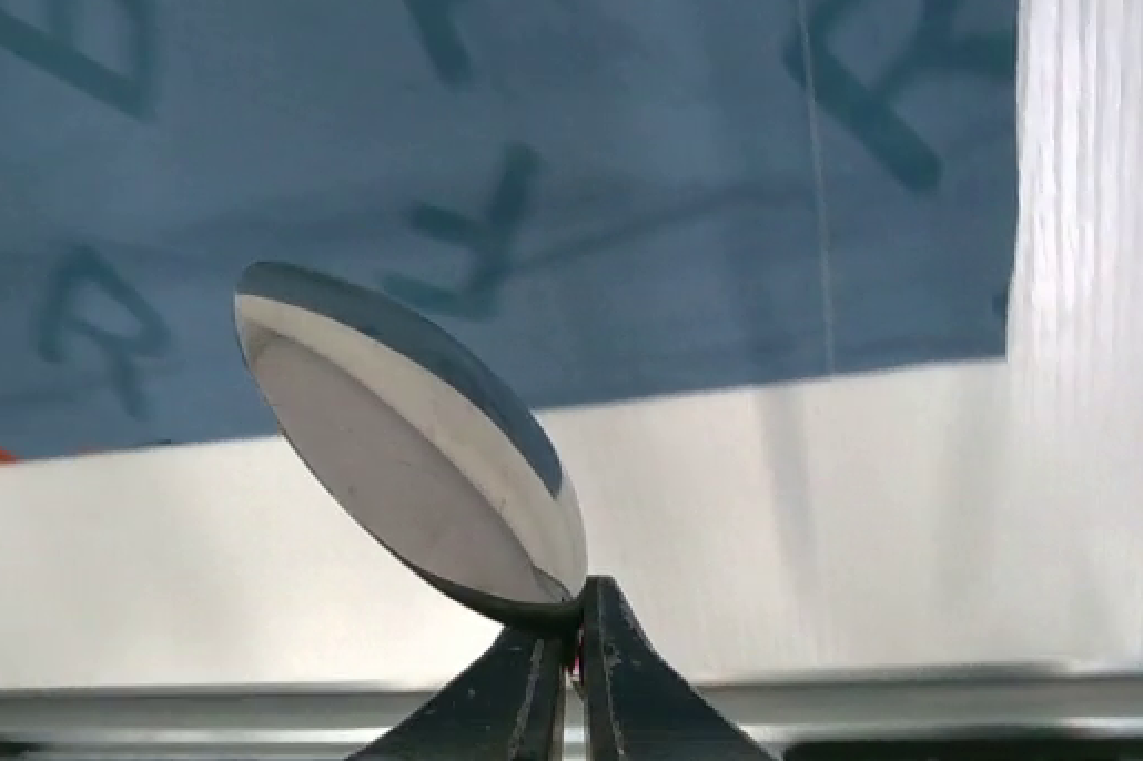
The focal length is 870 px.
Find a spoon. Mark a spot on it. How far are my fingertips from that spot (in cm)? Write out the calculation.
Where the fingertips would meet: pixel (574, 585), depth ≈ 14.9 cm
Spoon: pixel (409, 427), depth ≈ 11.9 cm
Forward = object depth - fingertip depth = 11.9 - 14.9 = -3.0 cm
Right of the fingertips ≈ -2.2 cm
Down from the fingertips ≈ -2.6 cm
Straight-line distance = √(forward² + right² + down²) = √((-3.0)² + (-2.2)² + (-2.6)²) = 4.5 cm
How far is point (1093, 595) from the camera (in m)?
0.30
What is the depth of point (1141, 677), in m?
0.32
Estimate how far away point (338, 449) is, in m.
0.12
